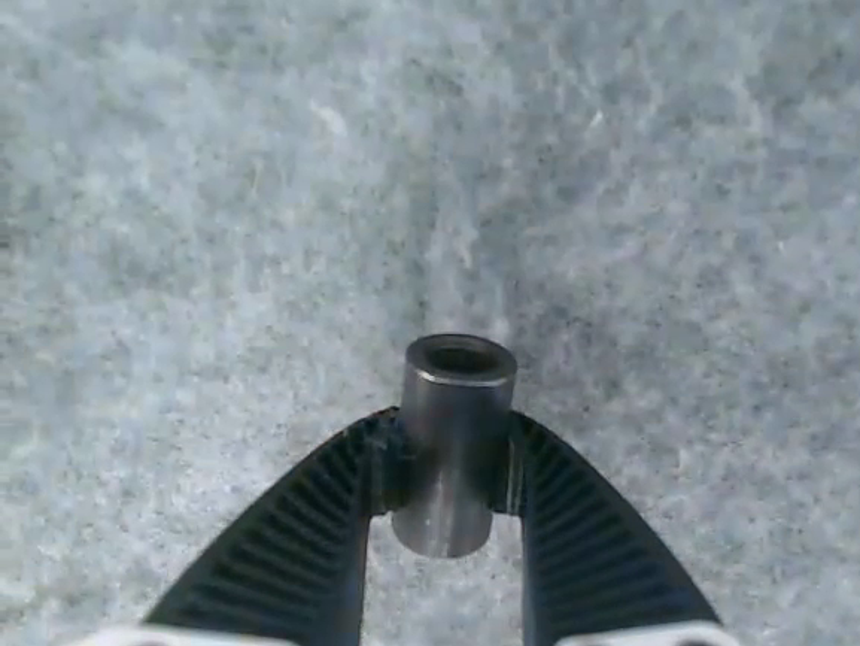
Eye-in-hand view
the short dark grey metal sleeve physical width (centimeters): 1.6
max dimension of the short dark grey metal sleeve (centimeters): 4.0
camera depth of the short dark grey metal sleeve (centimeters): 10.8
